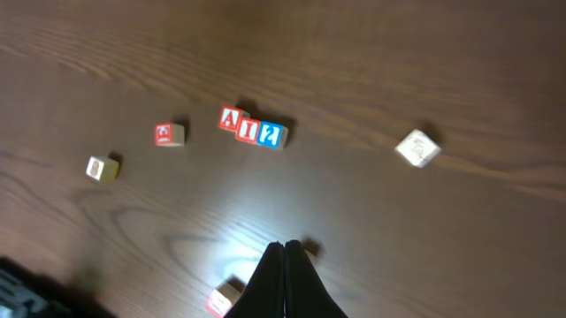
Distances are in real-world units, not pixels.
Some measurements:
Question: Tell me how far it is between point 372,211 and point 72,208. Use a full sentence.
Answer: The distance from point 372,211 to point 72,208 is 20.0 in.

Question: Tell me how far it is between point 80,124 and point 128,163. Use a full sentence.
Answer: The distance from point 80,124 to point 128,163 is 5.2 in.

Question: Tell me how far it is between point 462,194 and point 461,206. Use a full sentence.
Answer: The distance from point 462,194 to point 461,206 is 0.5 in.

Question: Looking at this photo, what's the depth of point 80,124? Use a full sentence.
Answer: Relative to the camera, point 80,124 sits at a depth of 20.1 in.

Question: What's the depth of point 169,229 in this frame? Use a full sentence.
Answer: Point 169,229 sits 17.5 in from the camera.

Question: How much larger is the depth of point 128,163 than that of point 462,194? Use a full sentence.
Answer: From the camera, point 128,163 is more distant than point 462,194 by 5.6 in.

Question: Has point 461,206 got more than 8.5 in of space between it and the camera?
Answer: yep

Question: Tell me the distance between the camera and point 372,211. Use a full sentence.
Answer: The photo places point 372,211 at a depth of 14.1 in.

